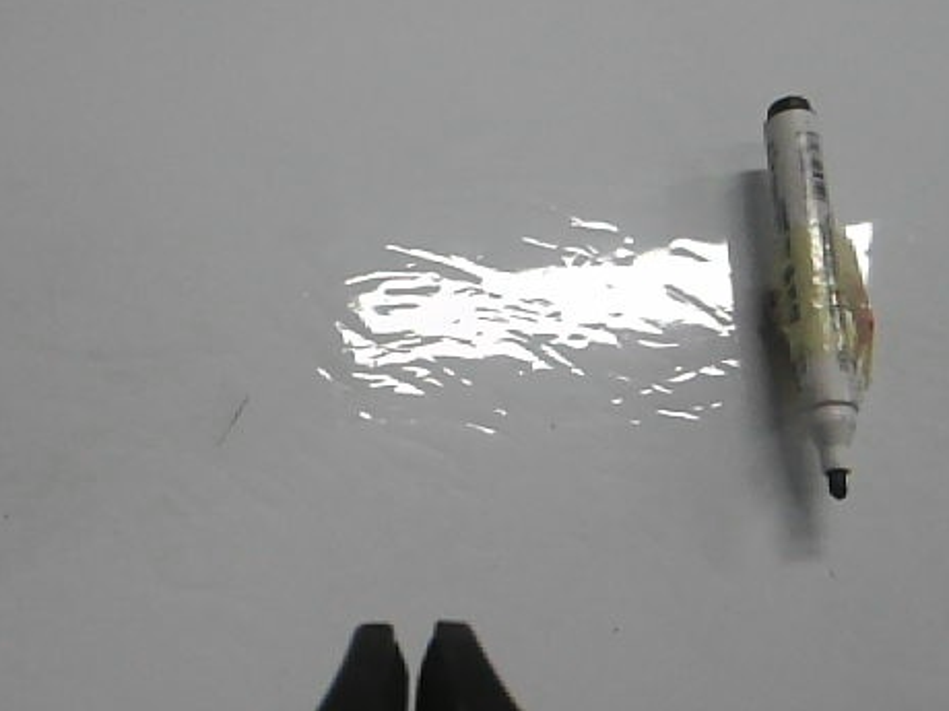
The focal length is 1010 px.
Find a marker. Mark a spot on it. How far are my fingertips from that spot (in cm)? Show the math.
Where the fingertips would meet: pixel (408, 697), depth ≈ 11.6 cm
Marker: pixel (820, 299), depth ≈ 29.3 cm
Forward = object depth − fingertip depth = 29.3 − 11.6 = 17.7 cm
Right of the fingertips ≈ 11.7 cm
Down from the fingertips ≈ -6.4 cm
Distance = √(forward² + right² + down²) = √(17.7² + 11.7² + (-6.4)²) = 22.2 cm
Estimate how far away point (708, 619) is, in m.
0.285
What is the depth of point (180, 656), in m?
0.278
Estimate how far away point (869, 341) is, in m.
0.307
